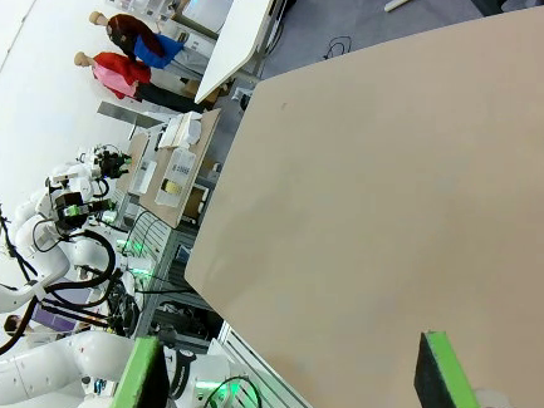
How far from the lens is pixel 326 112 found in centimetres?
87.0

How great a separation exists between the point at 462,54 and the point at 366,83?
222mm

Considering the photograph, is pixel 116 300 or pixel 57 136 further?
pixel 57 136

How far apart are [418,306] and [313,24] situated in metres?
3.371

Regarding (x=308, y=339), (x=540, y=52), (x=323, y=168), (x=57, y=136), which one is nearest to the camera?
(x=540, y=52)

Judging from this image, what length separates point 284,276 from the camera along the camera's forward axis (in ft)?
2.584

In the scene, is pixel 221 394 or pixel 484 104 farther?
pixel 221 394

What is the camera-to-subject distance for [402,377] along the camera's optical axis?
1.595ft

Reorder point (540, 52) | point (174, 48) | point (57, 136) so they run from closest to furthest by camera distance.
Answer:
point (540, 52)
point (57, 136)
point (174, 48)

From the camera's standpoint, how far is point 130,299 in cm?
226.8

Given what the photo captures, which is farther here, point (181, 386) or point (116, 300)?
point (116, 300)

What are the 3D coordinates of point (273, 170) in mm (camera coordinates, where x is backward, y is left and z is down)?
(-984, -3, -73)

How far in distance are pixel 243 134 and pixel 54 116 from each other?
3.880 m

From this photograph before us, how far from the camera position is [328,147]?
0.815 m

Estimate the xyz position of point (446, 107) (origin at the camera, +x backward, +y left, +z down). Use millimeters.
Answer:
(-580, -236, -133)

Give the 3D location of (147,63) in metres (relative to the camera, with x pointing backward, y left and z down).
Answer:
(-4.738, 1.367, -1.553)

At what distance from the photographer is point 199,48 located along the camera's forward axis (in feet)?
16.576

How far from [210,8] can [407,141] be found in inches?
157.78

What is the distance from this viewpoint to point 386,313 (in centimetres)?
54.9

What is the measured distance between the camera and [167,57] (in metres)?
4.758

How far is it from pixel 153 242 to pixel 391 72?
1871 mm

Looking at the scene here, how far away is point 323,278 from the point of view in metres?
0.692

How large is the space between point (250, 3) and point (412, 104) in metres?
1.387
